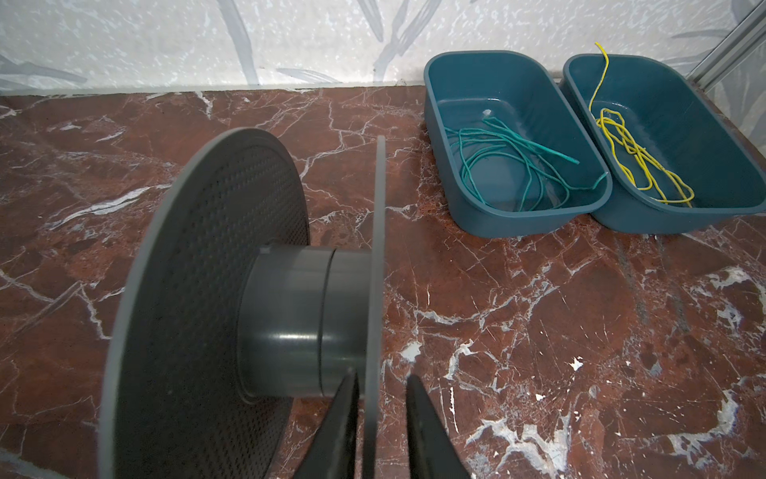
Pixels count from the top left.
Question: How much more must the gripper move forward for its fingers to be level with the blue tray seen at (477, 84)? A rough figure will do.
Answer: ~15 inches.

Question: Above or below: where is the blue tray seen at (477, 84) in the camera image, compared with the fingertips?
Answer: Above.

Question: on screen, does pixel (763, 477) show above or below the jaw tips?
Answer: Below.

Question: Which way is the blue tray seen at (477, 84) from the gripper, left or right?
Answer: Right.

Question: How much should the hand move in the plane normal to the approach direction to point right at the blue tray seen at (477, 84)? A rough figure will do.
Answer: 6 inches right, 4 inches up.

